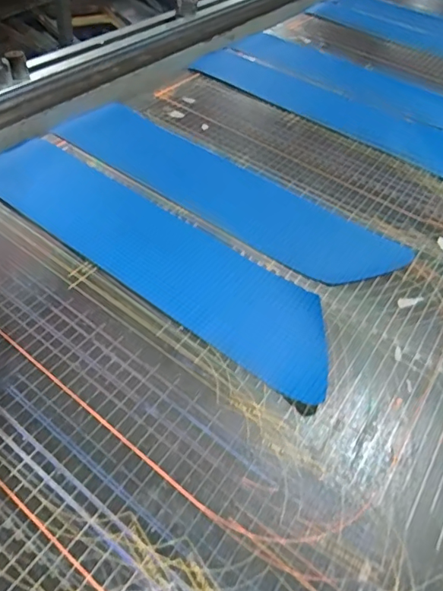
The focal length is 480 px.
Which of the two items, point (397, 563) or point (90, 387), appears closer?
point (397, 563)

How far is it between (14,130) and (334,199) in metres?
0.388

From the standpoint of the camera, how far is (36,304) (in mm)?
401

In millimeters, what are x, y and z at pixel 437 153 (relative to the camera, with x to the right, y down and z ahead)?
(278, -186, 622)

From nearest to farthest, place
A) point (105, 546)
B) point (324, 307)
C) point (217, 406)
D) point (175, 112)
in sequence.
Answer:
1. point (105, 546)
2. point (217, 406)
3. point (324, 307)
4. point (175, 112)

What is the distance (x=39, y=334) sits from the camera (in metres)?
0.385

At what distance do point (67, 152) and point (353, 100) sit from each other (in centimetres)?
42.6

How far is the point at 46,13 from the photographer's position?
1.765 meters

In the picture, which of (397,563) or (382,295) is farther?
(382,295)

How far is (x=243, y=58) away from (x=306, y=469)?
631 millimetres

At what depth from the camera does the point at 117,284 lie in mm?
426

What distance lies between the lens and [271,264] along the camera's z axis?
466 millimetres

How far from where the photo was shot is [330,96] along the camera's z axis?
0.698 m

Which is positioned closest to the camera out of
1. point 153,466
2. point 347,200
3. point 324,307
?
point 153,466

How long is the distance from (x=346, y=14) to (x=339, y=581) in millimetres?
988

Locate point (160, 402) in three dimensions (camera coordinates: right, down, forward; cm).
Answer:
(-4.5, 7.7, 36.4)

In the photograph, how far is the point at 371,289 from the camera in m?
0.465

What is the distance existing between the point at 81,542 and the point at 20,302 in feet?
0.626

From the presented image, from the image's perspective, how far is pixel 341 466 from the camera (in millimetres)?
353

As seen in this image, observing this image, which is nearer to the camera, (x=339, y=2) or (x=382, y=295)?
(x=382, y=295)

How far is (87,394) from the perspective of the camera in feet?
1.181

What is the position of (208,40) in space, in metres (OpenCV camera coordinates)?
(-0.022, -0.430, 0.771)

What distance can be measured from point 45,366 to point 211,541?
0.551 ft
